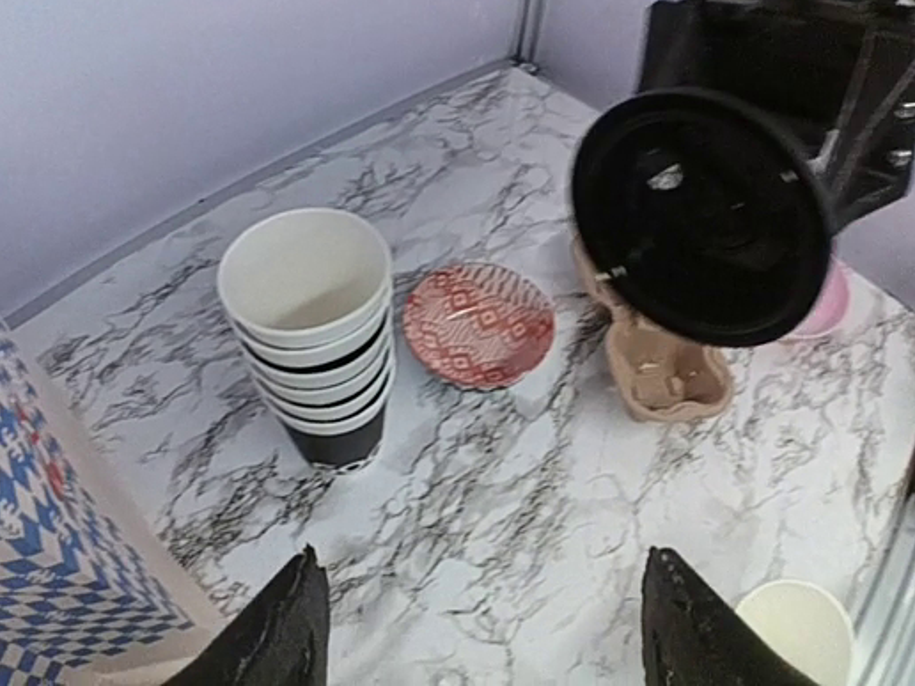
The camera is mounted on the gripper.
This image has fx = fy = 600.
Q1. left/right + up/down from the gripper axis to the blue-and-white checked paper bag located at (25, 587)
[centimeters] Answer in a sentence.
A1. Aligning the claw with the blue-and-white checked paper bag located at (25, 587) in the gripper's frame takes 16.4 cm to the left and 7.9 cm down.

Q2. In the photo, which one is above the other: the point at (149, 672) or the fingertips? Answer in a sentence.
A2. In the photo, the fingertips are above the point at (149, 672).

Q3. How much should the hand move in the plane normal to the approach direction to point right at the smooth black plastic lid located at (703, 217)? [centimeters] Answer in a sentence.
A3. The sideways and vertical offset from the gripper's axis to the smooth black plastic lid located at (703, 217) is 7.0 cm to the right and 2.7 cm up.

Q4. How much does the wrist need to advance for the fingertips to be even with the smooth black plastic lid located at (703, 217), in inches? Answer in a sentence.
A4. For the fingertips to be even with the smooth black plastic lid located at (703, 217), the arm must advance 4.4 in.

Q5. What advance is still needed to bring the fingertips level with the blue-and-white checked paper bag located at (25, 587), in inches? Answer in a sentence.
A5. In the gripper's forward direction, the gap from the tips to the blue-and-white checked paper bag located at (25, 587) measures 1.1 in.

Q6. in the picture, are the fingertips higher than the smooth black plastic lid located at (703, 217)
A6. No.

